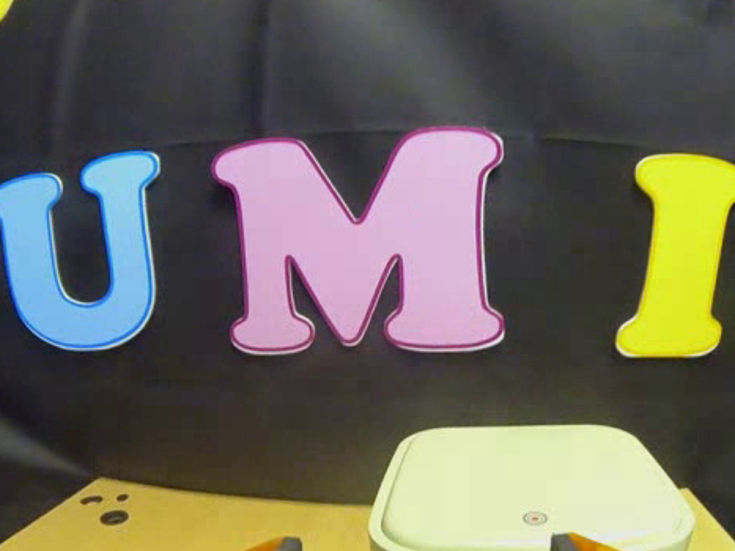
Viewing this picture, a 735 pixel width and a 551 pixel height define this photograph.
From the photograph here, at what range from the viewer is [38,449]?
0.794m

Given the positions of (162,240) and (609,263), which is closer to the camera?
(609,263)

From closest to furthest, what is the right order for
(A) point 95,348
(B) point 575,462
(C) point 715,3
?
1. (B) point 575,462
2. (C) point 715,3
3. (A) point 95,348

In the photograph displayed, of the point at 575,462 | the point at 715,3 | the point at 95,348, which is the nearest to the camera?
the point at 575,462

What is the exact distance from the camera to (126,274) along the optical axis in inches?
25.58

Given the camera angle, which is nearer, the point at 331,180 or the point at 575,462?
the point at 575,462

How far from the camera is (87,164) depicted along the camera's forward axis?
62.3 centimetres

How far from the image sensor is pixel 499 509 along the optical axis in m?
0.270

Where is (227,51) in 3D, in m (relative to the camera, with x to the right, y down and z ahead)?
(-0.187, -0.334, 0.582)

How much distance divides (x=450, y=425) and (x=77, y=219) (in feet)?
2.059

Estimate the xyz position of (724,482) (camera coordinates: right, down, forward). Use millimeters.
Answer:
(582, 371, 608)

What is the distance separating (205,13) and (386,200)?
1.280 ft

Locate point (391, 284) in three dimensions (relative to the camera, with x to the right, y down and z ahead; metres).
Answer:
(0.029, 0.012, 0.616)

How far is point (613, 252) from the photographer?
566 millimetres

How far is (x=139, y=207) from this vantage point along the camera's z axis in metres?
0.627

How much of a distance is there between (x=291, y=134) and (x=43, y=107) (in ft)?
1.364

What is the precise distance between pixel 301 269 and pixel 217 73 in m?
0.316

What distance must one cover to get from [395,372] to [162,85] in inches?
21.23

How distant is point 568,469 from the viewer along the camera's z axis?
1.030ft

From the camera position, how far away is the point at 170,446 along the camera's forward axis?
76.9 cm

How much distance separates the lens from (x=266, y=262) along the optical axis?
2.069 feet

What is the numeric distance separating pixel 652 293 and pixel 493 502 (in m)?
0.426

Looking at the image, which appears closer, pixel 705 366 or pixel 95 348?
pixel 705 366
